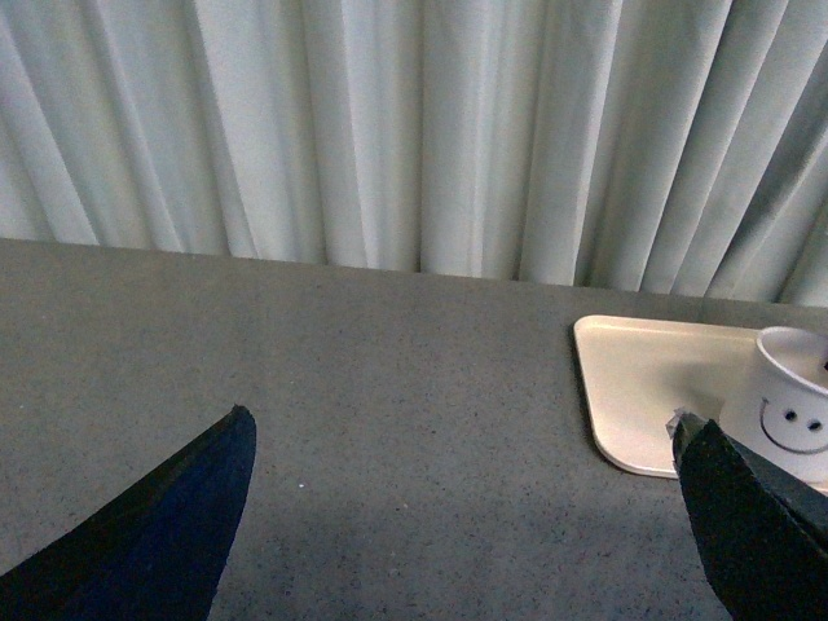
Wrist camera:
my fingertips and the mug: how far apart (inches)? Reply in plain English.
From the fingertips, the distance to the mug comes to 15.7 inches.

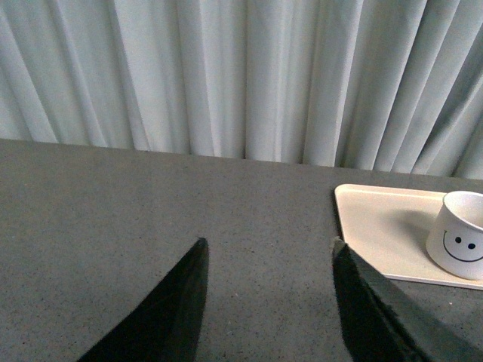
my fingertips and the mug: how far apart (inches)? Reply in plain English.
From the fingertips, the distance to the mug comes to 15.7 inches.

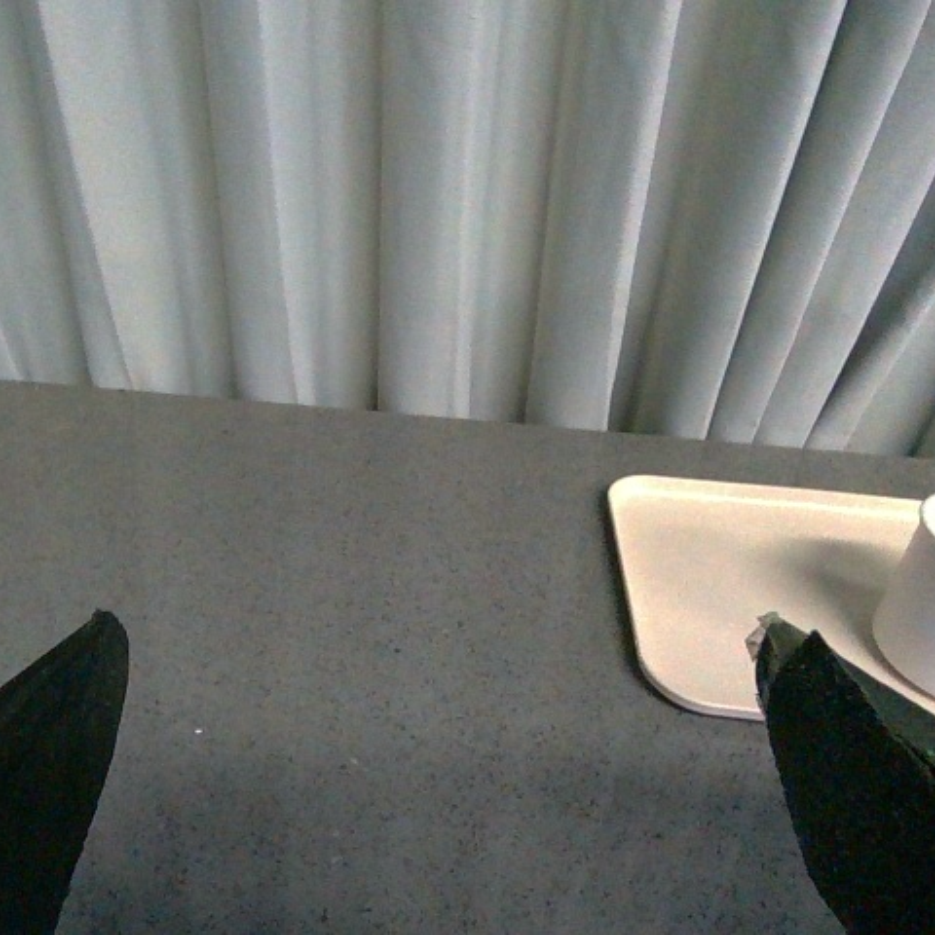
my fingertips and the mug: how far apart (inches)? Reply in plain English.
From the fingertips, the distance to the mug comes to 15.7 inches.

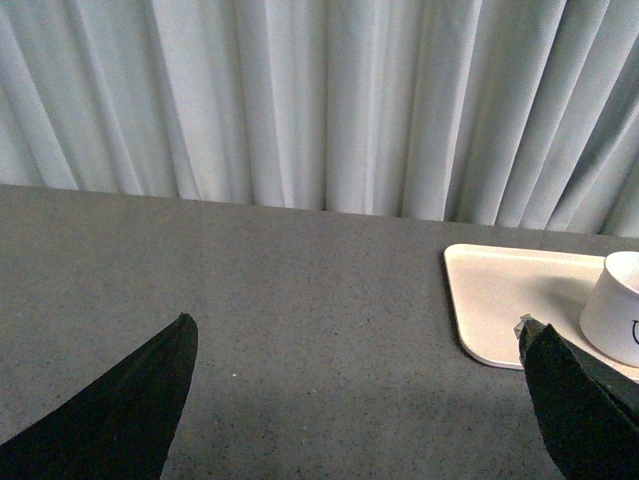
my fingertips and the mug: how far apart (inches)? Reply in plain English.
From the fingertips, the distance to the mug comes to 15.8 inches.

